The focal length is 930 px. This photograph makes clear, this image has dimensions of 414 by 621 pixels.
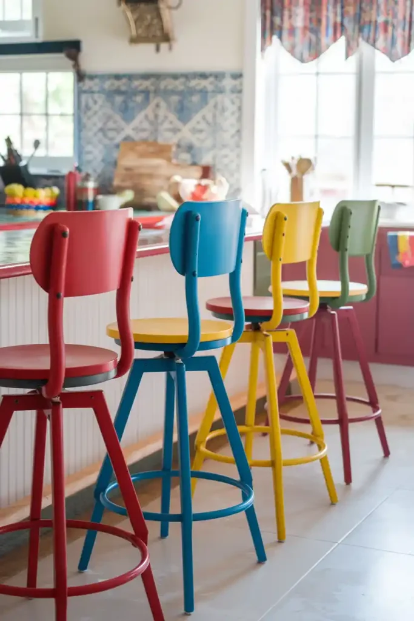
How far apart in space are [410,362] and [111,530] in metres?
3.23

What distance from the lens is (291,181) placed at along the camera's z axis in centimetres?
535

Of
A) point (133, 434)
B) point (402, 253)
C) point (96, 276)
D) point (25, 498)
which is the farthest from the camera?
point (402, 253)

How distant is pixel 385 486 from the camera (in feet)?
11.5

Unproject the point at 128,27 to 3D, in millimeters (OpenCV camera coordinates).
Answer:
(-483, -1748, 5719)

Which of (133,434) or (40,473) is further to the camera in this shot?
(133,434)

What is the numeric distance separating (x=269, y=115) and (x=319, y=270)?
106cm

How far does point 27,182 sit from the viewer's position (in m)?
6.05

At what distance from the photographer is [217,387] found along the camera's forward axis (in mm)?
2658

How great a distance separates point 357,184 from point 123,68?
1.64m

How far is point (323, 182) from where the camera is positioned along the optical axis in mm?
5648

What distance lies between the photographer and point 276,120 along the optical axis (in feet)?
18.7

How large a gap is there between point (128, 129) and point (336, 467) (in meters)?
2.96

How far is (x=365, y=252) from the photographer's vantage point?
12.6 feet

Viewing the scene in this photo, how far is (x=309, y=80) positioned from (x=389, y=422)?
2.26 metres

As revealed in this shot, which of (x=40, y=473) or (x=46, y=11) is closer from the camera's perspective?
(x=40, y=473)

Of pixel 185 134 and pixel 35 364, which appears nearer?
pixel 35 364

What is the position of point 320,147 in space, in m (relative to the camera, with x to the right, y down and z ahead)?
(0.70, -1.00, 5.64)

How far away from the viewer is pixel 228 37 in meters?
5.52

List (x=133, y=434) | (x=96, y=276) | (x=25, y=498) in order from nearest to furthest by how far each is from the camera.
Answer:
(x=96, y=276) → (x=25, y=498) → (x=133, y=434)

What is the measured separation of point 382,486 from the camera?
3510 millimetres

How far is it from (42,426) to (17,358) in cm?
28

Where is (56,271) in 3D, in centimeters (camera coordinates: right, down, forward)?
(-32, -8, 196)
